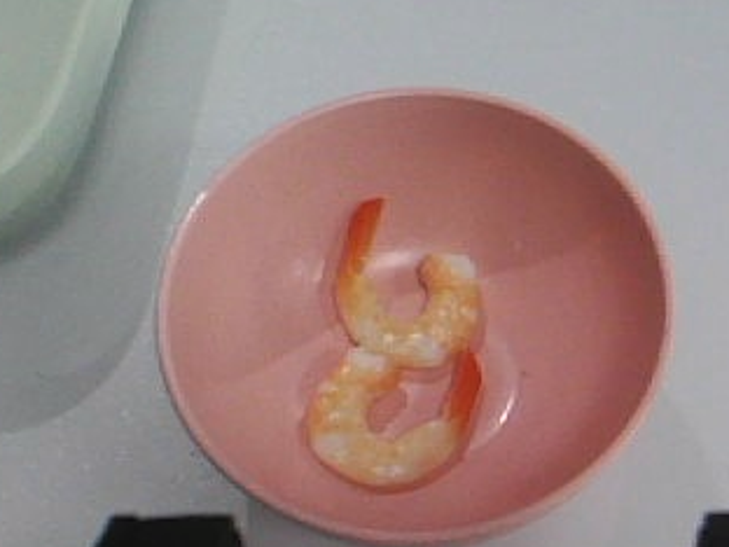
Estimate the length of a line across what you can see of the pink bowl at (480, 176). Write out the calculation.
Real size: about 13.3 cm
Opposite edges: (160, 317), (669, 317)
Size in the image = 669 - 160 = 509 px
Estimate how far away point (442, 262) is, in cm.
35.8
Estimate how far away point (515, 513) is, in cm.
27.3
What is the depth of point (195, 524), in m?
0.108
